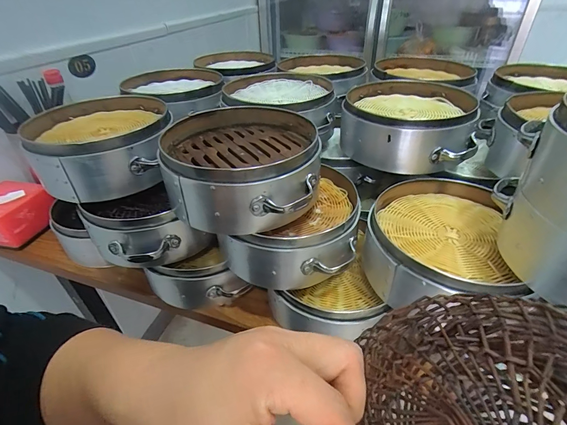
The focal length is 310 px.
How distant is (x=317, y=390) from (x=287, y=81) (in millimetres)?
590

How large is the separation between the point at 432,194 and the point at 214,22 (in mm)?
1244

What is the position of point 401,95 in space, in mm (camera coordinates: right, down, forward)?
(213, -211, 567)

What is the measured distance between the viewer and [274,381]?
146 mm

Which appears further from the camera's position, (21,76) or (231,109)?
(21,76)

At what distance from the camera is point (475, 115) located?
442mm

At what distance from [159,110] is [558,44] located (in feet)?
5.703

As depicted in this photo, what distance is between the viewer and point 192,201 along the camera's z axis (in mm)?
333

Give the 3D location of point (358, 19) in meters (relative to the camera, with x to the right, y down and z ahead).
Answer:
(0.492, -1.260, 2.058)

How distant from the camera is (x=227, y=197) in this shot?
1.035ft

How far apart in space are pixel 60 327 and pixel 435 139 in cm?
47.7

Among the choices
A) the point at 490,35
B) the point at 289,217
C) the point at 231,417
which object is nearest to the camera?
the point at 231,417

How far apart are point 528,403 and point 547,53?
5.973 feet

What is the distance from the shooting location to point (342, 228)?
37.2 cm

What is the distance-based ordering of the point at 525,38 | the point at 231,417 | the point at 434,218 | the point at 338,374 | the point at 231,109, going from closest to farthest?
the point at 231,417
the point at 338,374
the point at 434,218
the point at 231,109
the point at 525,38

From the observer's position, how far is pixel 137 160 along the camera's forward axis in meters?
0.398

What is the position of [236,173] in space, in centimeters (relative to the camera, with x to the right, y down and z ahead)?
(-4.7, -3.9, 31.0)

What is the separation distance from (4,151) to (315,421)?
71.4 cm

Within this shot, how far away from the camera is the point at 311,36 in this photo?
2045mm

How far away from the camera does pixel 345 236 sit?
376 millimetres

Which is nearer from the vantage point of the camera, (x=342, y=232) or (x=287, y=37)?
(x=342, y=232)

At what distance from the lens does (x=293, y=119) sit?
44.3 centimetres

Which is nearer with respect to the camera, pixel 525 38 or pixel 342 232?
pixel 342 232
